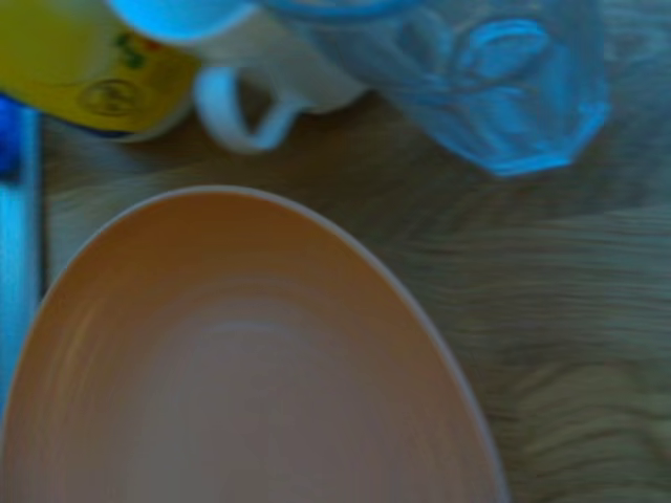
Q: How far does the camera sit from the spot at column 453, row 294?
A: 24.8 centimeters
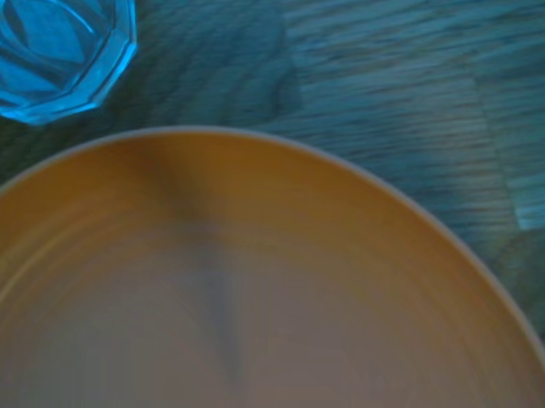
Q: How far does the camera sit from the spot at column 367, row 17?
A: 17.4 centimeters
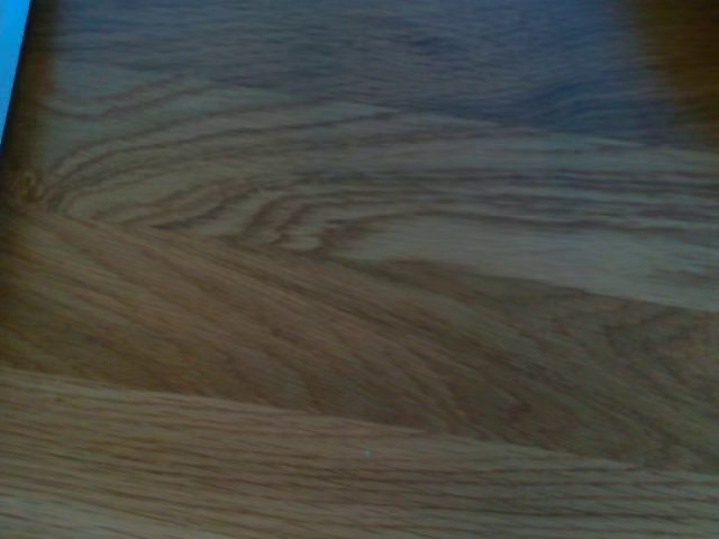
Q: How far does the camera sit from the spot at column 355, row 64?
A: 19.6 centimeters
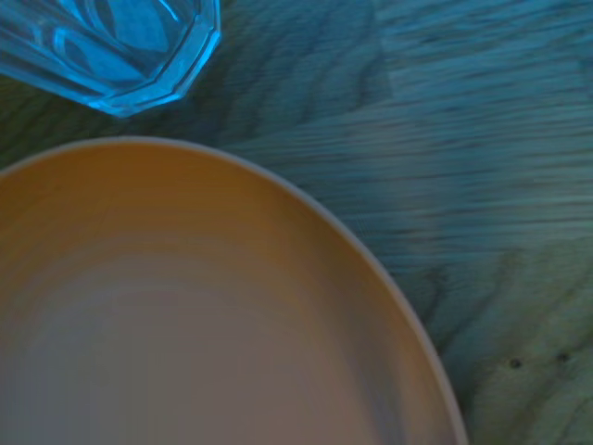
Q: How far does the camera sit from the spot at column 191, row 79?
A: 17.9 centimeters
